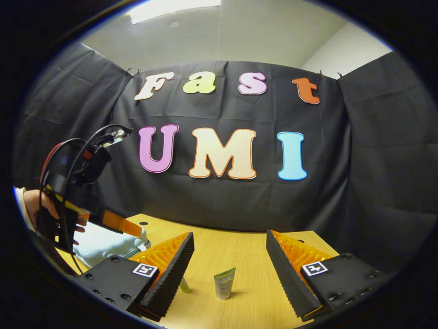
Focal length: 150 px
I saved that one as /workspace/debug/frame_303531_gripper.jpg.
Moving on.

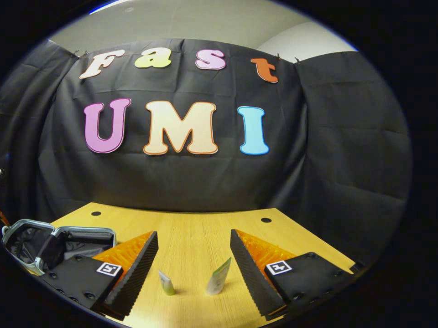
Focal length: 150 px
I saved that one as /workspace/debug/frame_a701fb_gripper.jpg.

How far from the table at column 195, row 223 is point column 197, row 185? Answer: It's about 20.8 cm.
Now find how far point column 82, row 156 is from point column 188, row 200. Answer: Just about 65.0 cm.
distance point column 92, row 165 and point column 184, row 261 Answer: I'd say 68.3 cm.
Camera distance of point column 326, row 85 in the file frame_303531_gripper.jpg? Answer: 78.7 cm from the camera.
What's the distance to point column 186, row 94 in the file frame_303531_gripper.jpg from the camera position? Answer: It's roughly 88.6 cm from the lens.
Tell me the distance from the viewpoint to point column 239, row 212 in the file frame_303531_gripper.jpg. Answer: 75.3 cm, roughly.
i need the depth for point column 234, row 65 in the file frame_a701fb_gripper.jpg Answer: About 76.9 cm from the camera.
